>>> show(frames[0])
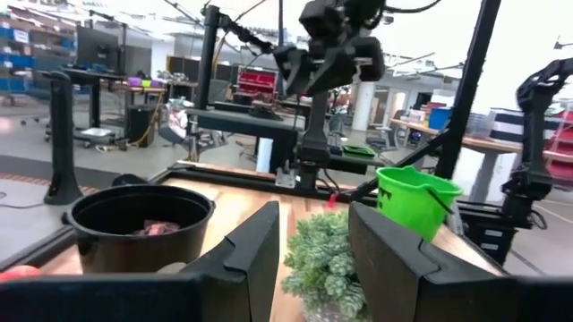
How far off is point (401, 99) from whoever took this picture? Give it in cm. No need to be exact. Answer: 461 cm
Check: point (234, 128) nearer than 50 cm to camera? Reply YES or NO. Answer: NO
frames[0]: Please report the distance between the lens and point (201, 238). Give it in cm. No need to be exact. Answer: 33 cm
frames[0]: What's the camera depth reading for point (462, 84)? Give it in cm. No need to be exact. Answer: 73 cm
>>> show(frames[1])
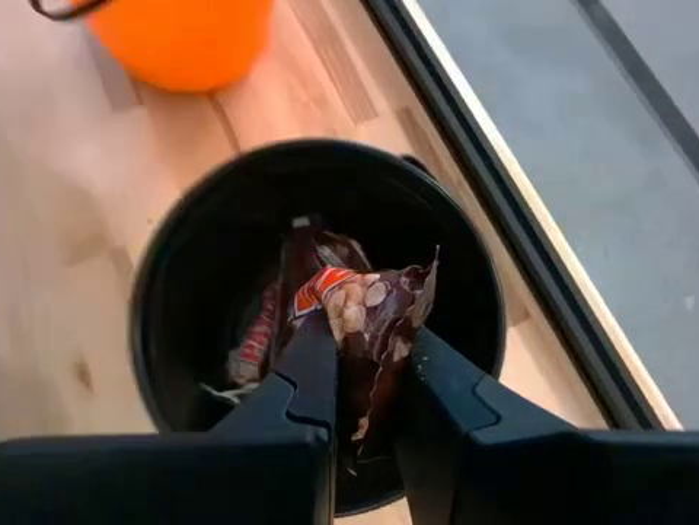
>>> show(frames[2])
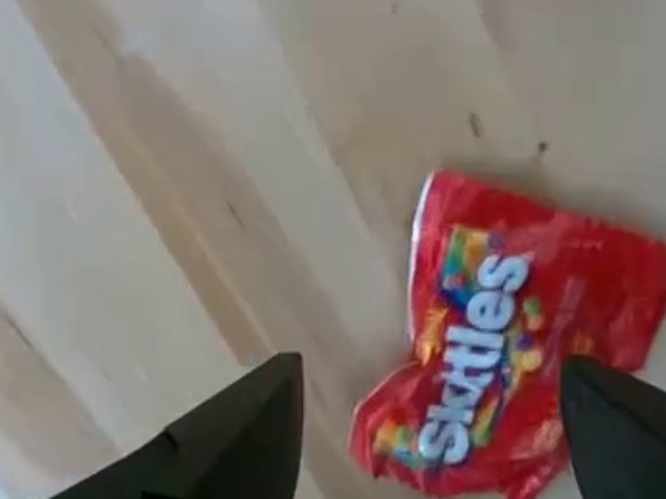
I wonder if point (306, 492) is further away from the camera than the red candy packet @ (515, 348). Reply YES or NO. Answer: YES
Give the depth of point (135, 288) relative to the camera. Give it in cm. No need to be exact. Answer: 16 cm
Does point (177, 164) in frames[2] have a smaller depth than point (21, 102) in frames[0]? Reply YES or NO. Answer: YES
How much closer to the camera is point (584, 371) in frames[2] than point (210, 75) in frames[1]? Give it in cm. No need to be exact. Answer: 21 cm
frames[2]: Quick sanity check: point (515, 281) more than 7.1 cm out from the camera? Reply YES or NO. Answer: YES
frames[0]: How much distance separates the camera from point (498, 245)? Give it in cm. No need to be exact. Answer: 81 cm
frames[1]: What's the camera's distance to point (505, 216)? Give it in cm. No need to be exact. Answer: 31 cm
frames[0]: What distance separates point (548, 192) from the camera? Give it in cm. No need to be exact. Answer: 77 cm
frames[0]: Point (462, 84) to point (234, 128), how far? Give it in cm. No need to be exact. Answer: 77 cm
